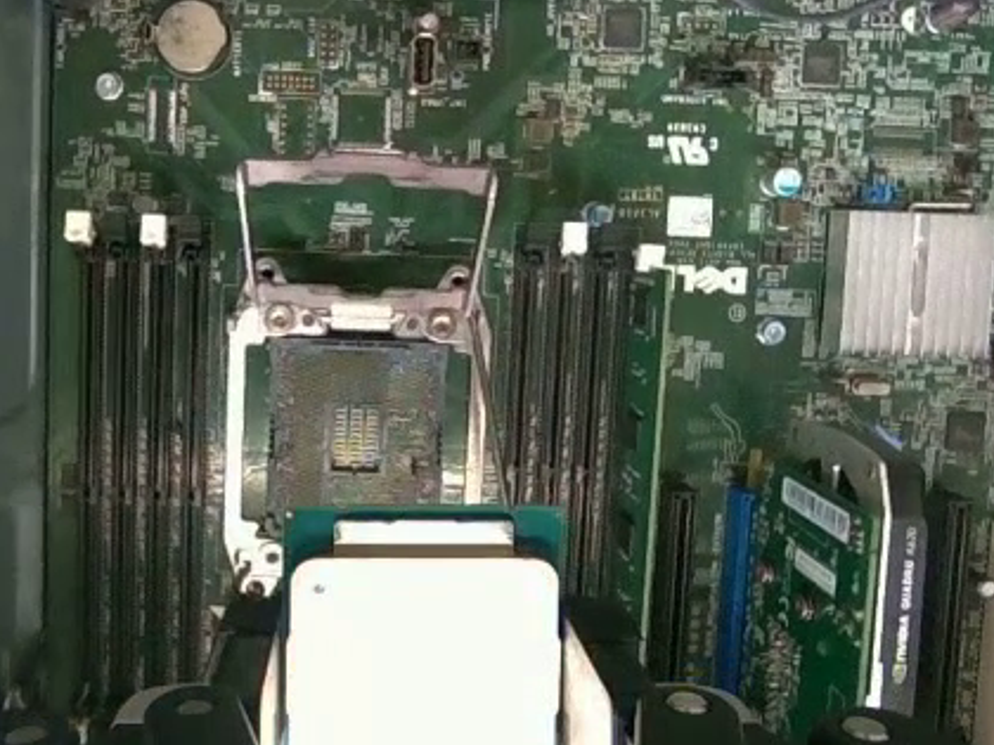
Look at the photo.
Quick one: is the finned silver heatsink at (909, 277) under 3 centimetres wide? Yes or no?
no
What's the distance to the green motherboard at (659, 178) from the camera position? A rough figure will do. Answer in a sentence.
Its depth is about 27 centimetres.
